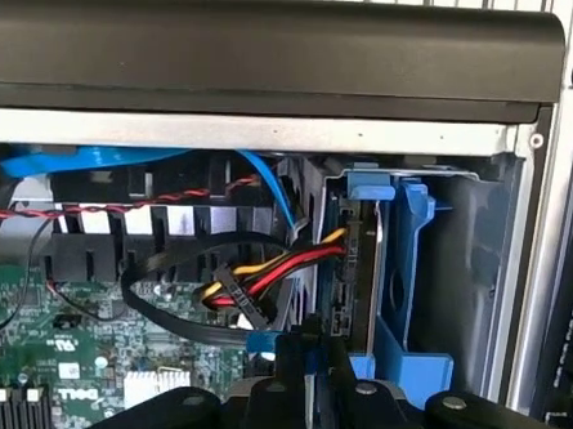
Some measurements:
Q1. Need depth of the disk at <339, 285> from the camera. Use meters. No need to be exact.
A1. I'd say 0.20 m.

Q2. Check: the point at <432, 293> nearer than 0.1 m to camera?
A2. nope

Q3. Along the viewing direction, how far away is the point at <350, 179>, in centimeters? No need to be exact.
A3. Estimated at 19 cm.

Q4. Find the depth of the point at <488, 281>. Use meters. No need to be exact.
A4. Maybe 0.21 m.

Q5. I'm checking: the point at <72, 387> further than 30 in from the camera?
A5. nope

